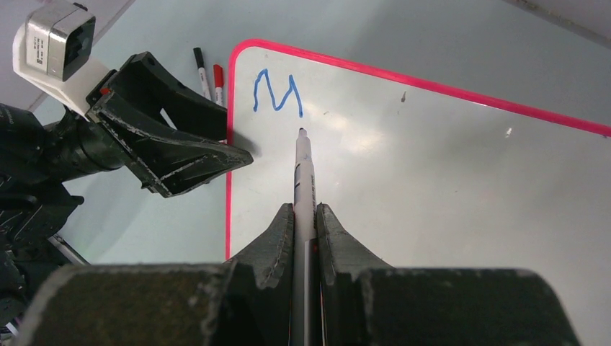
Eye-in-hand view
**quick q: the point at <347, 169> under 0.1 meters from the cam? Answer in JSON.**
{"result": false}

**What depth would a depth sensor at the camera report for the point at <269, 39>? I need it in m. Answer in JSON.**
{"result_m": 0.515}

**How far back from the lens is the point at <592, 64>? I need it in m. Answer in JSON.**
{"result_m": 0.455}

**Pick the farther one: the point at <279, 152> or the point at <414, 151>. Answer in JSON.**
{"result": "point at <279, 152>"}

**i need the depth for the point at <418, 260>
I need it in m. Answer in JSON.**
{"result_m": 0.311}

